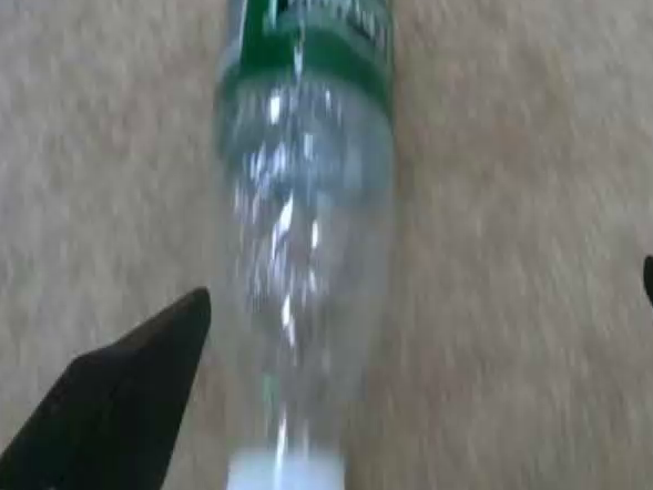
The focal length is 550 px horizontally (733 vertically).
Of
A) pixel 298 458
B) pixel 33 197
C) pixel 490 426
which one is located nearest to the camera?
pixel 298 458

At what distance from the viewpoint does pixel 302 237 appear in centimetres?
14.9

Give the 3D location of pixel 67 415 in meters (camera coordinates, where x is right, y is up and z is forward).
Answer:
(-0.039, -0.019, 0.088)

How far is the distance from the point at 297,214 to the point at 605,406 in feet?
0.36

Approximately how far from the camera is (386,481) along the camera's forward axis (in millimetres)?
169

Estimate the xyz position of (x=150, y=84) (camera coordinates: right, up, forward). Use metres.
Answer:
(-0.069, 0.048, 0.224)

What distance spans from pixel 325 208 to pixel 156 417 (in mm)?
65

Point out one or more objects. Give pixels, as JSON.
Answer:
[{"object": "clear bottle", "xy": [304, 200]}]

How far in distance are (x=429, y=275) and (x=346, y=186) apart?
0.05 meters

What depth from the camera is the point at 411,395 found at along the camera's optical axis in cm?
17.7

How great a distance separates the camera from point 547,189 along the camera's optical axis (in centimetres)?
19.8

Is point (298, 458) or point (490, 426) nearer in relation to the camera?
point (298, 458)

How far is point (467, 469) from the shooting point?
6.61 inches

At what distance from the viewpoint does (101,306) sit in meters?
0.19

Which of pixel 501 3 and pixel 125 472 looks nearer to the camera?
pixel 125 472

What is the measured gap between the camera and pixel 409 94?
0.22 m

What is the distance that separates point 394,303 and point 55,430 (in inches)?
4.72

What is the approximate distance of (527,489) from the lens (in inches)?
6.47
